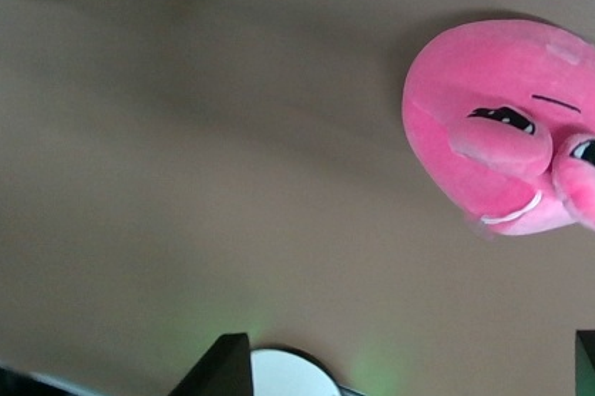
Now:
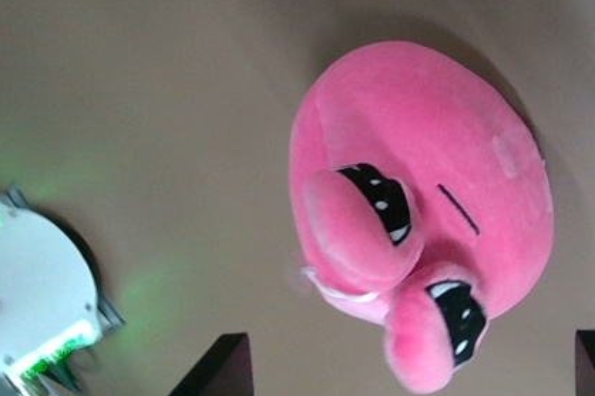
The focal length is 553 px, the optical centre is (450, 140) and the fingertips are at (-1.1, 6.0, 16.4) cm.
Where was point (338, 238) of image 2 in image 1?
[494, 147]
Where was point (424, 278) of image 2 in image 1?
[564, 151]
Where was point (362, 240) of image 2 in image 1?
[510, 139]
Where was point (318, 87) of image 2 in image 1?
[408, 94]
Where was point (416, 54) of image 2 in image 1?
[458, 31]
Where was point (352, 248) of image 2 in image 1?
[507, 147]
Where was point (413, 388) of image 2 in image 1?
out of view
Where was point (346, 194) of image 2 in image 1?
[480, 123]
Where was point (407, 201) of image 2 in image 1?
[520, 113]
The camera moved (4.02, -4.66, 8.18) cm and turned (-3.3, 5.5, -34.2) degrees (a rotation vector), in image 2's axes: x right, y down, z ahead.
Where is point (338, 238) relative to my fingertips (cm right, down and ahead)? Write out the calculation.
Match in image 1: (494, 147)
Lens distortion: small
Without the rotation = (494, 147) rotated by (3.3, -5.5, 34.2) degrees = (442, 125)
Disparity in y = 125 - 238 = -113 px
Pixels from centre = 125 - 140 = -15 px
Depth = (focal length * move down - pixels from centre * move ahead) / disparity = (553 * (-4.66) - (-15) * 8.18) / (-113) = (-2576.98 - (-122.7)) / (-113) = -2454.28 / (-113) = 21.7 cm
Right of the camera = (x - centre x) * depth / focal length = (338 - 450) * 21.7 / 553 = -4.4 cm
Down from the camera = (y - centre y) * depth / focal length = (238 - 140) * 21.7 / 553 = 3.8 cm
Offset = (right, down, depth) - fingertips = (-4.4, 3.8, 21.7) - (-1.1, 6.0, 16.4) = (-3.3, -2.2, 5.3) cm
Between the fingers? no
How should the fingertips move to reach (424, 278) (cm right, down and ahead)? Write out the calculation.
Match in image 1: (564, 151)
Lens distortion: small
Without the rotation = (564, 151) rotated by (3.3, -5.5, 34.2) degrees = (496, 167)
Disparity in y = 167 - 278 = -111 px
Pixels from centre = 167 - 140 = 27 px
Depth = (focal length * move down - pixels from centre * move ahead) / disparity = (553 * (-4.66) - 27 * 8.18) / (-111) = (-2576.98 - 220.86) / (-111) = -2797.84 / (-111) = 25.2 cm
Right of the camera = (x - centre x) * depth / focal length = (424 - 450) * 25.2 / 553 = -1.2 cm
Down from the camera = (y - centre y) * depth / focal length = (278 - 140) * 25.2 / 553 = 6.3 cm
Offset = (right, down, depth) - fingertips = (-1.2, 6.3, 25.2) - (-1.1, 6.0, 16.4) = (-0.1, 0.3, 8.8) cm
Between the fingers? no
